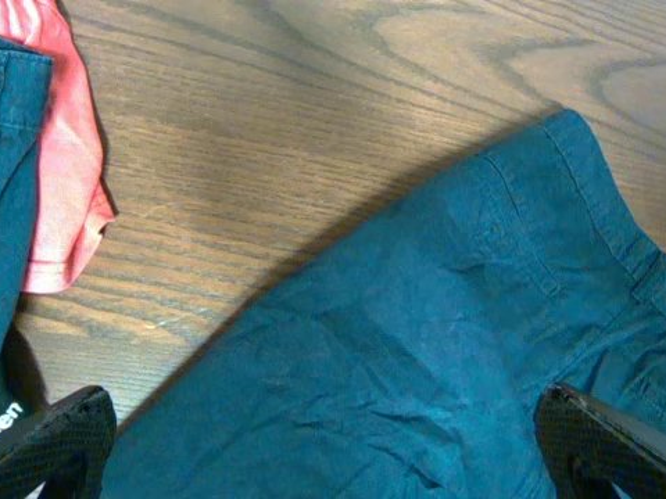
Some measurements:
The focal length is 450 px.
Question: Would the spot at <206, 57> be more than 10 centimeters from the camera in this shot? Answer yes or no.
Answer: yes

Question: Estimate the distance that separates the spot at <206, 57> and the spot at <440, 305>.
Answer: roughly 24.0 centimeters

Question: Is the distance from the camera to the spot at <440, 305> greater than the distance to the spot at <557, 431>? Answer yes or no.
Answer: yes

Question: Kindly provide the distance between the spot at <511, 419> and the spot at <42, 108>.
Answer: It's about 36.2 centimeters.

